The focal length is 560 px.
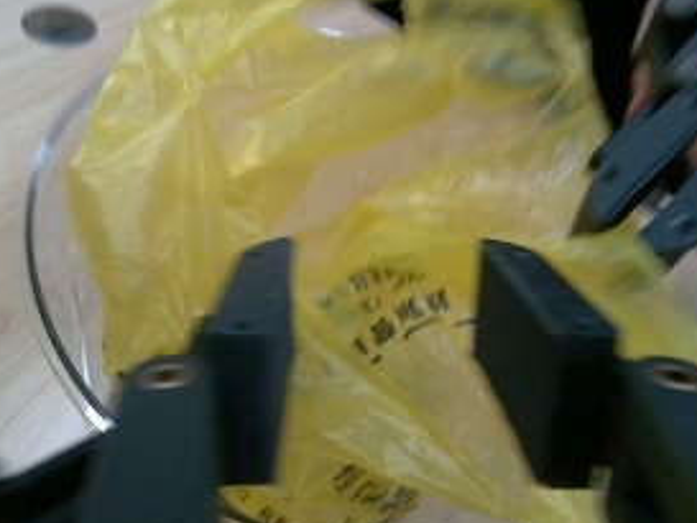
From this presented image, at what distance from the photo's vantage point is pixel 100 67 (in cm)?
37.8

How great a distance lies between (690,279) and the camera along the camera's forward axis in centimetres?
44.0

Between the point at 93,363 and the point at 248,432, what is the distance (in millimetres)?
214

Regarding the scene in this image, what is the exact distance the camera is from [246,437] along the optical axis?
7.5 centimetres

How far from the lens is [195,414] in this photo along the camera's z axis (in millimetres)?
60

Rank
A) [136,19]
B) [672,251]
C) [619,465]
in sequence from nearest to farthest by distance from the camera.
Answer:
[619,465] < [672,251] < [136,19]

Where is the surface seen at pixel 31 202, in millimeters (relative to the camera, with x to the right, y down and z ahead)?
(-174, -32, 299)

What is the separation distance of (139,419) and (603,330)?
0.06 m

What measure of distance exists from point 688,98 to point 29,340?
0.27 meters

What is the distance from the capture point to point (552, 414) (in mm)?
74

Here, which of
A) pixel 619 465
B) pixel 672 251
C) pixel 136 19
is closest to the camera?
pixel 619 465

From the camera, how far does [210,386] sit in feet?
0.22

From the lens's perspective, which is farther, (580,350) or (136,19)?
(136,19)

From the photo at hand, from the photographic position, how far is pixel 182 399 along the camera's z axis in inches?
2.47

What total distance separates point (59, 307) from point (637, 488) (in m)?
0.27

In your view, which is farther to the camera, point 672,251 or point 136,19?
point 136,19

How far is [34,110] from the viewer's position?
13.28 inches

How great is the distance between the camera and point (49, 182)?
0.31 m

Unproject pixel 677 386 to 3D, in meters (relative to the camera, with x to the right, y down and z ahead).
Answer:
(0.039, 0.015, 0.066)

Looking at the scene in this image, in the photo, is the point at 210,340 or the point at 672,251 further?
the point at 672,251

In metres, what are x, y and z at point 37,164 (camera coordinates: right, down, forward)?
(-0.180, -0.056, 0.314)
